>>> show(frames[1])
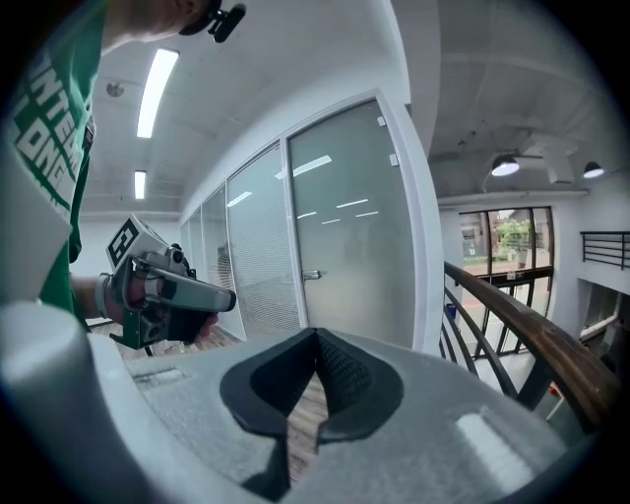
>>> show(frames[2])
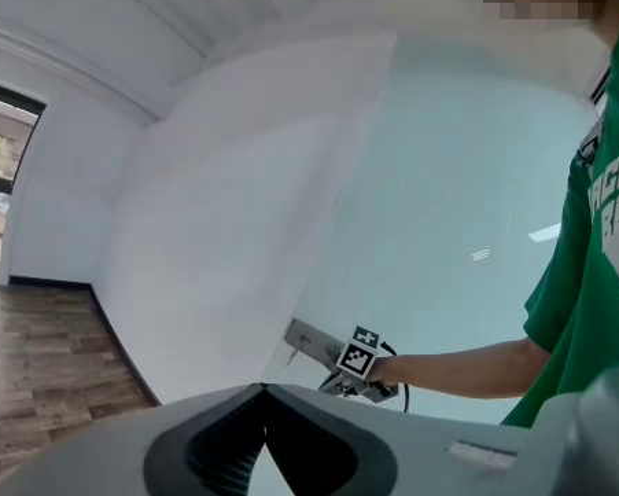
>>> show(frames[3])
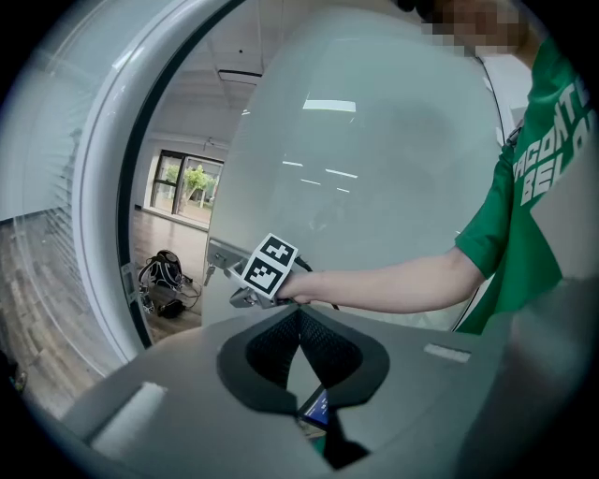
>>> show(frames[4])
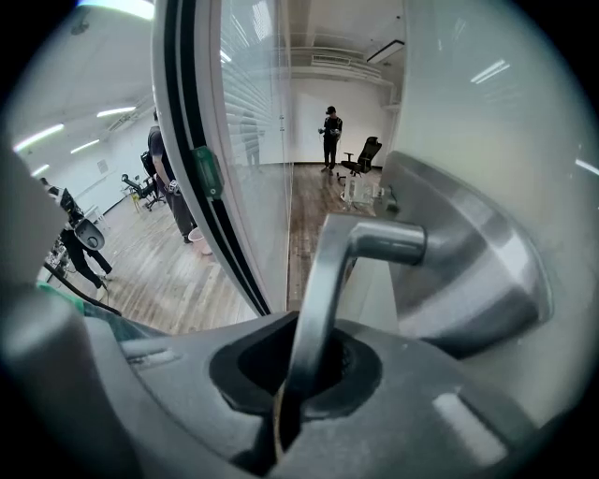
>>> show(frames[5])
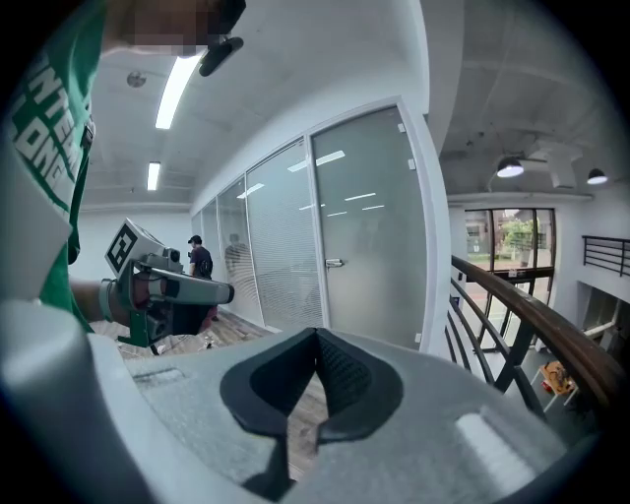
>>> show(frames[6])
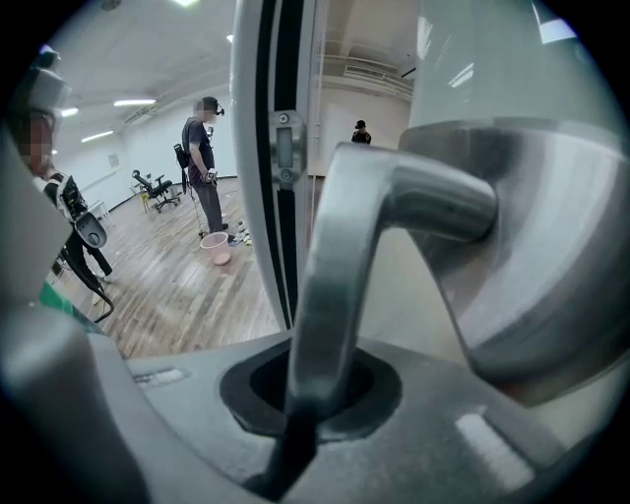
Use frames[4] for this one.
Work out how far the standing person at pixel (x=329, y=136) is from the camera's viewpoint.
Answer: 296 centimetres
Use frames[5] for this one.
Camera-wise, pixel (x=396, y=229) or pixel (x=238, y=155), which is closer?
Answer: pixel (x=396, y=229)
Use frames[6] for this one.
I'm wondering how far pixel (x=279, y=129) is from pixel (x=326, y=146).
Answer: 473 centimetres
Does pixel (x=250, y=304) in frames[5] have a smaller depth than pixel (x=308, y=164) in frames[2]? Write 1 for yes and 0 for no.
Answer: 0
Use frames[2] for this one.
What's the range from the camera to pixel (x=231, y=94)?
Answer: 122 centimetres
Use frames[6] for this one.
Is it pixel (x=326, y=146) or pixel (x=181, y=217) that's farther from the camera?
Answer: pixel (x=326, y=146)
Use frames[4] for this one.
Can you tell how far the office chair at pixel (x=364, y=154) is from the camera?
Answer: 275 centimetres
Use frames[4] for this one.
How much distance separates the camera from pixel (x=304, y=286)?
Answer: 108 centimetres
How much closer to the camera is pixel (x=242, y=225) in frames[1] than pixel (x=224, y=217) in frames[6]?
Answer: 48 centimetres
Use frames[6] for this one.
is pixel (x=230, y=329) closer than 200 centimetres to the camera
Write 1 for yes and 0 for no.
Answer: 1
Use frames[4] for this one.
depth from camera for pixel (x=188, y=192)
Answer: 15 centimetres
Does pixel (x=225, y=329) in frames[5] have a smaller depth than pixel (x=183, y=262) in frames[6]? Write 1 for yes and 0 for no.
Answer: 0
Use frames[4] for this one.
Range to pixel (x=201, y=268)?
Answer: 124 centimetres
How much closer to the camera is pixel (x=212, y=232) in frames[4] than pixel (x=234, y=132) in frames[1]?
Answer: 145 centimetres
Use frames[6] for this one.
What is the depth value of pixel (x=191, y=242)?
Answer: 160 centimetres
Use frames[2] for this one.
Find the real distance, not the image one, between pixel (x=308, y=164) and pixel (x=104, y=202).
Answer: 218 centimetres
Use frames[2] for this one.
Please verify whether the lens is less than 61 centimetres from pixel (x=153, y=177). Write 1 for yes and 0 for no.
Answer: 0
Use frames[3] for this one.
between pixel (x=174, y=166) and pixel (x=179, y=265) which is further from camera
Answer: pixel (x=174, y=166)
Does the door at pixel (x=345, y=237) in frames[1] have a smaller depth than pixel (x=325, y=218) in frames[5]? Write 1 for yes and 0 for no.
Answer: 1
